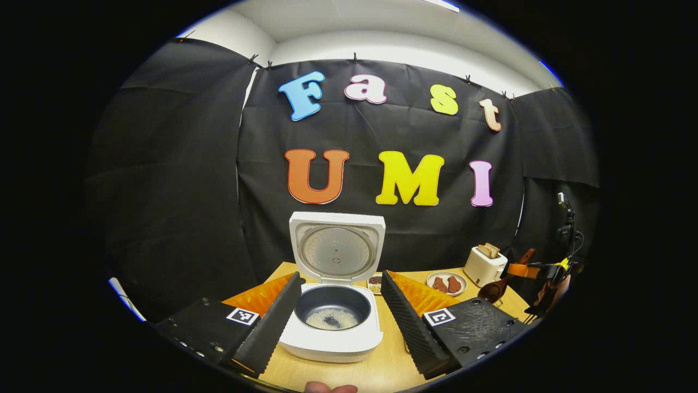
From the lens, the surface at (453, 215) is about 79 cm away.
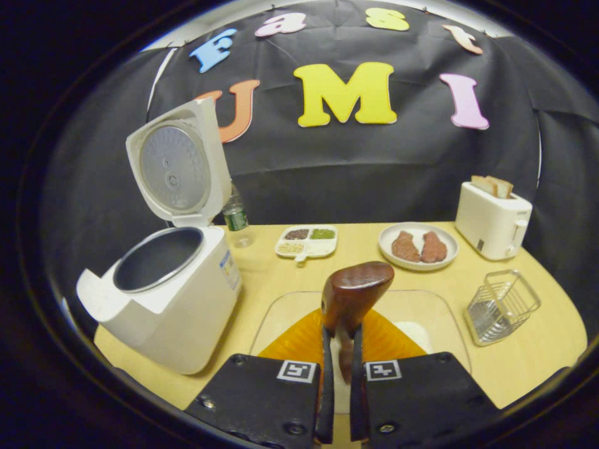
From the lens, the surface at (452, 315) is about 23 cm away.
